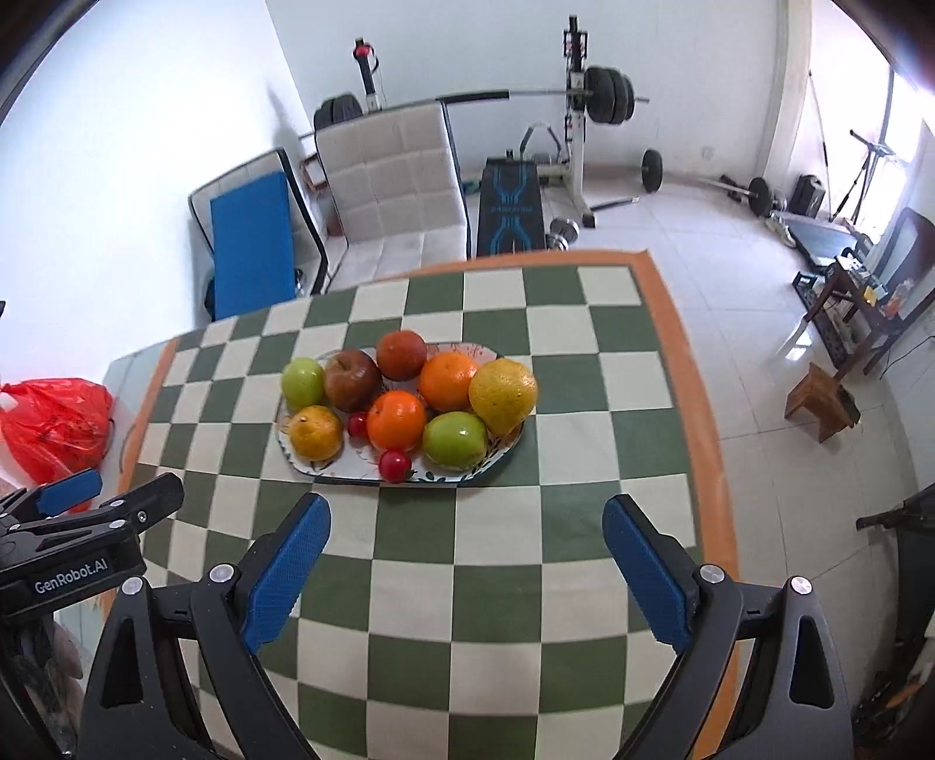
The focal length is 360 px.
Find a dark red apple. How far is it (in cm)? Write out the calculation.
Location: (352, 380)
Edge pixels: (353, 349), (353, 412)
Size in pixels = 412 - 349 = 63 px
Actual size ≈ 6.6 cm
Depth = focal length × actual size / size in pixels = 360 × 6.6 / 63 = 37.7 cm
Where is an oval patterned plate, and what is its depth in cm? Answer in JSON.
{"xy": [357, 472], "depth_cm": 34.2}
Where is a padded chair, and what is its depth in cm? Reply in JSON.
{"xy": [392, 182], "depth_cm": 91.7}
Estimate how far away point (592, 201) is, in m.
1.743
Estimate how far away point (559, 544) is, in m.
0.300
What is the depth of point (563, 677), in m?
0.236
